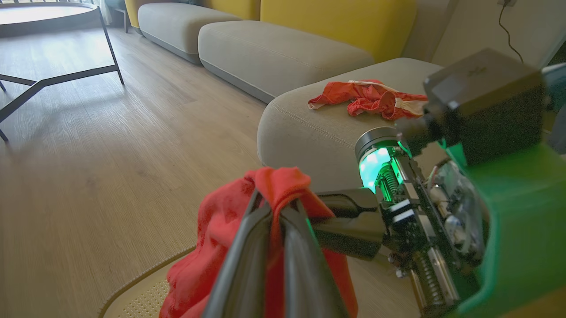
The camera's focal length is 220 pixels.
Find the depth of the surface at <101, 144>. Report lengths in meters. Leave out the unit.
Answer:
0.94
Which one's further back, the surface at <122, 87> or the surface at <149, 33>?
Answer:
surface at <149, 33>
depth from camera for the surface at <45, 160>
Report lengths in meters. Leave out the unit.
Answer:
0.83
Which of the two, the surface at <336, 115> or the surface at <390, 53>, is further from the camera?
Answer:
surface at <390, 53>
Find the depth of the surface at <160, 43>. Report lengths in meters. Leave out the unit.
Answer:
2.03
Please give distance of the surface at <149, 33> from the surface at <101, 144>. Report lengths in meters. Leave out the unit.
Answer:
1.68
